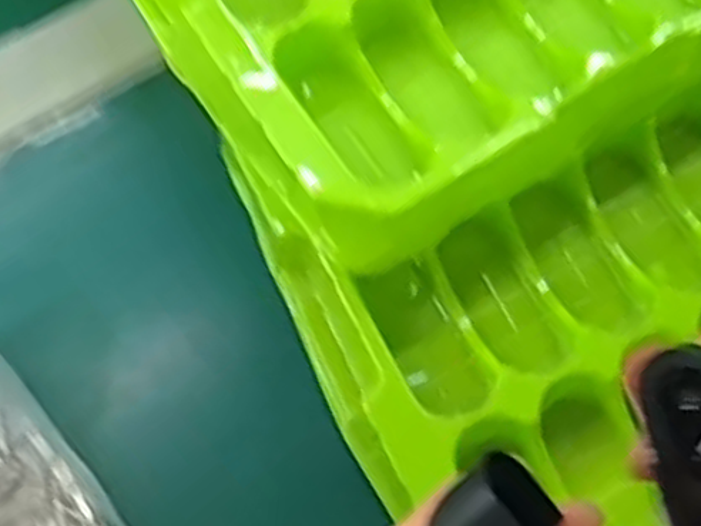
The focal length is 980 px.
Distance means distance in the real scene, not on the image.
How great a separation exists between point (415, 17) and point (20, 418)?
19.4 centimetres

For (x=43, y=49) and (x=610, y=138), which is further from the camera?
(x=43, y=49)

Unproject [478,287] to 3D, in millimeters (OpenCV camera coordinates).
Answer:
(46, 9, 352)

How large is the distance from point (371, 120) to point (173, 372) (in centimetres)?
11.2

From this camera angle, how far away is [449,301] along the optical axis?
1.137 feet

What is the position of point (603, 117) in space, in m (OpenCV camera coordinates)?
(0.087, -0.050, 0.330)

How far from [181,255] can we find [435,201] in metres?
0.10

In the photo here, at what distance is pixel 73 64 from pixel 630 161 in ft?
0.72

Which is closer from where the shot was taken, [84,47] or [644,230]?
[644,230]

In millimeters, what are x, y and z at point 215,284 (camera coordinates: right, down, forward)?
(-48, 8, 361)

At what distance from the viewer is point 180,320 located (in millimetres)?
358

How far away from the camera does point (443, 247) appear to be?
36.0 cm

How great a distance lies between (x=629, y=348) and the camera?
31.8 cm

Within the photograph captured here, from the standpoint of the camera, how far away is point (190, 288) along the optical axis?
36.2 centimetres

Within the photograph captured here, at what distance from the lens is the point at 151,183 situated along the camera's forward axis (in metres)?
0.38

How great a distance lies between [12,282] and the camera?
372mm

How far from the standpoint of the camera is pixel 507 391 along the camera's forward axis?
31.1cm

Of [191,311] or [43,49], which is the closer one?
[191,311]

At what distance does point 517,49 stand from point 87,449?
0.20m

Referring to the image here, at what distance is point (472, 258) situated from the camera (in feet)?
1.17

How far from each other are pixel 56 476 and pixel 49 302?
0.06m
